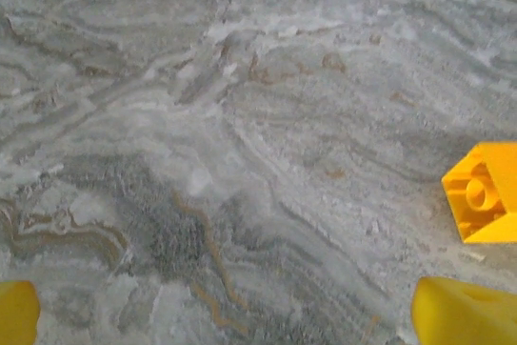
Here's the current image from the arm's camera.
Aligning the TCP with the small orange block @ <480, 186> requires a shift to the right.
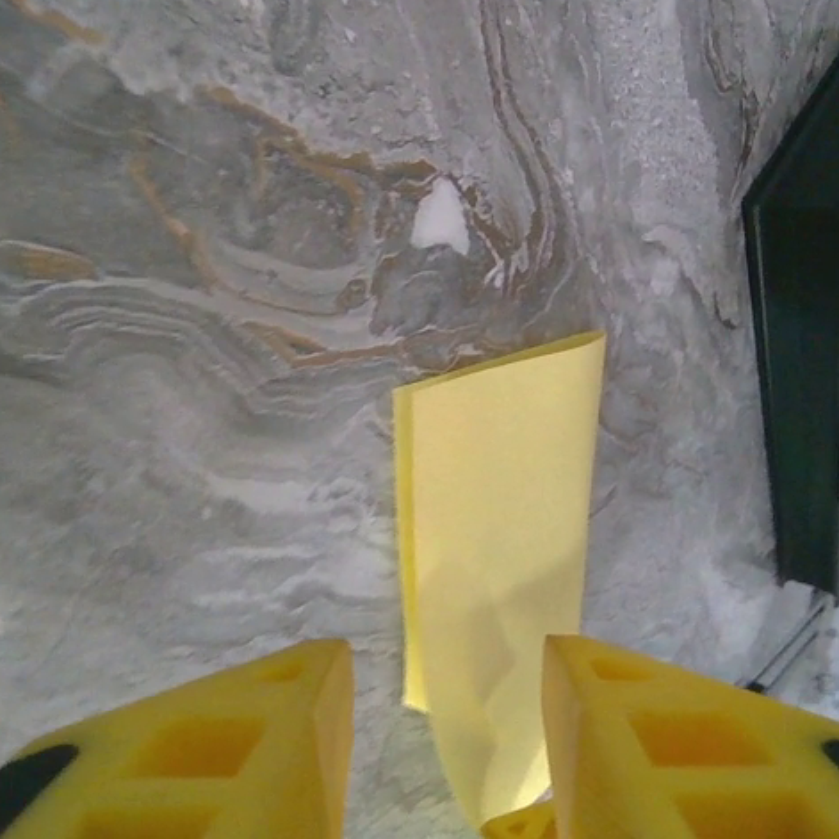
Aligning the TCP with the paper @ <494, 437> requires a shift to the right.
